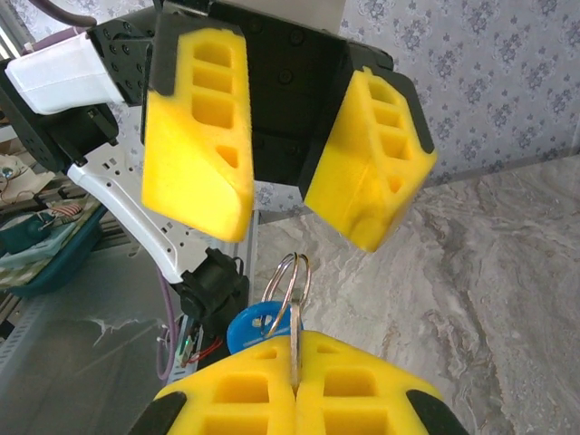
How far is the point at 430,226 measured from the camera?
655 millimetres

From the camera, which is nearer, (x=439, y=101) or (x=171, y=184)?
(x=171, y=184)

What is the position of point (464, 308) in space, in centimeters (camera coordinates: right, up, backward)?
(24.9, -13.0, -50.6)

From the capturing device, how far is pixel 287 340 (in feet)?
0.277

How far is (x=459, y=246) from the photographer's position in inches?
23.61

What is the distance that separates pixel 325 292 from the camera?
0.593m

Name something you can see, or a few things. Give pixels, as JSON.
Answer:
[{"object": "keyring", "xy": [287, 280]}]

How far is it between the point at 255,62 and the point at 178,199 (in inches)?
2.84

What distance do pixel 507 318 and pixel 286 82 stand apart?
488 millimetres

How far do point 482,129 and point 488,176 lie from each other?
0.101 m

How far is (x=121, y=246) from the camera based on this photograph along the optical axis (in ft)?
2.791

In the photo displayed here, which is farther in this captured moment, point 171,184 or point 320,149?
point 320,149

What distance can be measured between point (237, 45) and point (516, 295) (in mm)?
544

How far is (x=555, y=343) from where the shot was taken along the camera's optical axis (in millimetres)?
438

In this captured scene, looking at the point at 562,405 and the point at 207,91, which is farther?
the point at 562,405

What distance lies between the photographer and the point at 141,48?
0.222 m

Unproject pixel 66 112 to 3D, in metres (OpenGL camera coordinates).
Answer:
(-0.247, 0.116, -0.386)

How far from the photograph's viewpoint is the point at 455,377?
43.5 centimetres
